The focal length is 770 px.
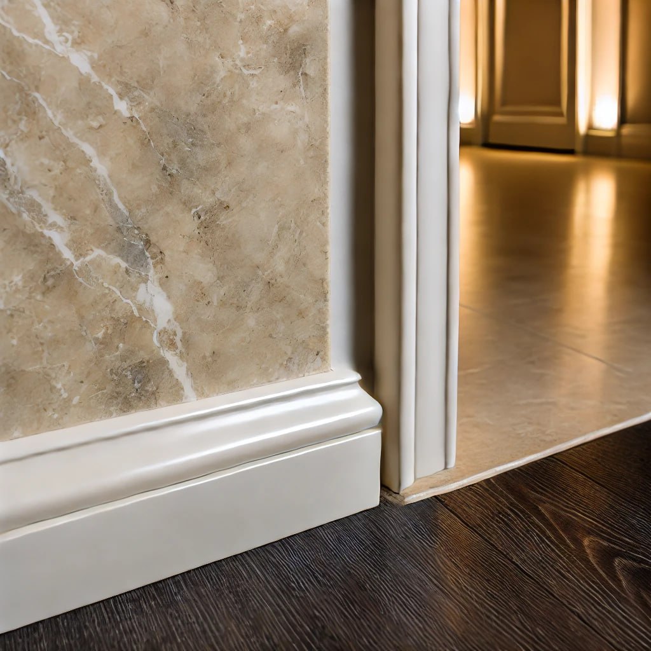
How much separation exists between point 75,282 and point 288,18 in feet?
1.31

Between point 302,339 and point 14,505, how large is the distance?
0.40m

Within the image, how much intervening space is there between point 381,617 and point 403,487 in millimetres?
273

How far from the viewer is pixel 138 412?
0.91 meters

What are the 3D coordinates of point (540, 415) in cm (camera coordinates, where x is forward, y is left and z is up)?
(139, -39, -16)

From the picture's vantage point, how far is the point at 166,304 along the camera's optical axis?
90cm

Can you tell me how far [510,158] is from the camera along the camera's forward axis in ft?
28.0

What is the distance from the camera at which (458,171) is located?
1.07m

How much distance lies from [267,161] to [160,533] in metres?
0.46

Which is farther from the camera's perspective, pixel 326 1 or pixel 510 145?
pixel 510 145

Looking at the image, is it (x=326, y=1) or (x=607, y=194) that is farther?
(x=607, y=194)

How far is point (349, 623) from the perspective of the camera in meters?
0.83

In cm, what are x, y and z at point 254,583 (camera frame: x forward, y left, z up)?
(91, 8, -31)

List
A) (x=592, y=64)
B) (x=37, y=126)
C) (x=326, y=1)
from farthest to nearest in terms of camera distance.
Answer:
(x=592, y=64), (x=326, y=1), (x=37, y=126)

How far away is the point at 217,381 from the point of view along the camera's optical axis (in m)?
0.96

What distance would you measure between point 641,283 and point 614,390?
1101 millimetres

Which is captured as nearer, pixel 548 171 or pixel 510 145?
pixel 548 171

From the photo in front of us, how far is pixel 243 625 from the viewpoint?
83 cm

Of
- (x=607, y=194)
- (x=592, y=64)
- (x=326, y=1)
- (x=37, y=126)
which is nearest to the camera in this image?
(x=37, y=126)

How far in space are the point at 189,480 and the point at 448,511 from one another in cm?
37

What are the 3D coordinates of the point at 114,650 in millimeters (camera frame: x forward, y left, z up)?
(798, 220, -338)

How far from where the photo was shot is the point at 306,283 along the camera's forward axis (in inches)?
39.4

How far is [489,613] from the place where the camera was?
33.2 inches
